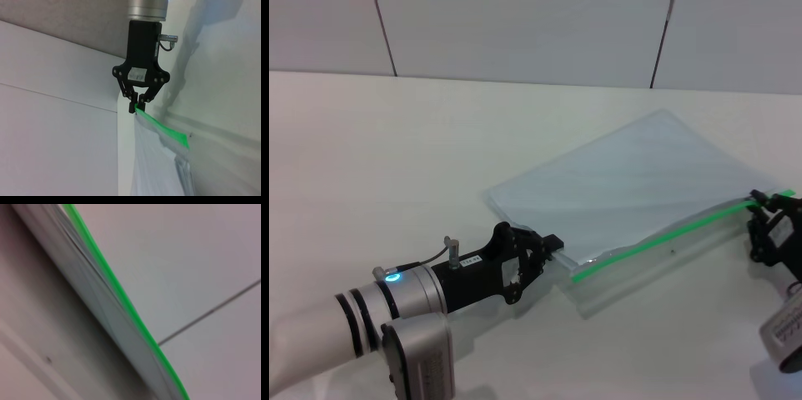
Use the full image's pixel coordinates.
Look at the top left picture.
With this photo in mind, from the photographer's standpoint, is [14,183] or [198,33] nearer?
[198,33]

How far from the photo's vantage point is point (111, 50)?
1224 mm

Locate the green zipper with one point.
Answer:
[163, 128]

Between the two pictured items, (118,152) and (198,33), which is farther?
(118,152)

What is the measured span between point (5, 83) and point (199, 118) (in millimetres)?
711

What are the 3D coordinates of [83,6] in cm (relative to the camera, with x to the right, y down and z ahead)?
(-18.9, -39.3, 106.4)

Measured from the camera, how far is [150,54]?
15.00 inches

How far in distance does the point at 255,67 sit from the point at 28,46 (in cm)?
96.1

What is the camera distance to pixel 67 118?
2.782ft

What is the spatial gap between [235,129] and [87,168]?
1.735 ft

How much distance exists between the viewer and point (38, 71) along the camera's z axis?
96.2cm

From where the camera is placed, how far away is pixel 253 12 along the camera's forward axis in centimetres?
30.7

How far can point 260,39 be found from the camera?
11.34 inches

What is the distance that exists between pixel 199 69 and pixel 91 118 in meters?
0.56

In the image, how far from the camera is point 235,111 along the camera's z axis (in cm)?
30.7

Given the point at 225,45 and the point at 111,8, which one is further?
the point at 111,8

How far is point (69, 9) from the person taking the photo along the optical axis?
1075mm

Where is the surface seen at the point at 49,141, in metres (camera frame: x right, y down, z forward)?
(-0.235, 0.129, 0.752)
